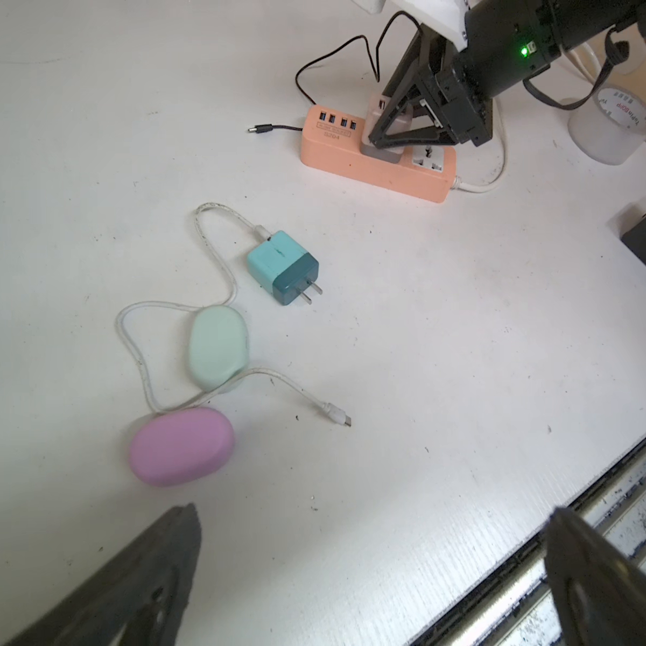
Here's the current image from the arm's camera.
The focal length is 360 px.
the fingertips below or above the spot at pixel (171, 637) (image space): Above
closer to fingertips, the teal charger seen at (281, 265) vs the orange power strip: The teal charger
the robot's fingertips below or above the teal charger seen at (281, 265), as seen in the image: Below
